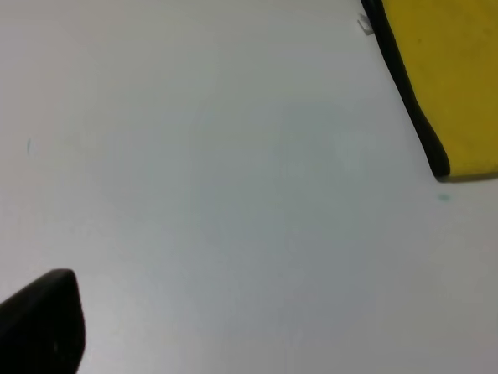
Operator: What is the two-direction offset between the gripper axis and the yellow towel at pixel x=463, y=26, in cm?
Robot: 16.7 centimeters right and 2.0 centimeters up
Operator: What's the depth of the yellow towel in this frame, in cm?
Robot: 45.2 centimeters
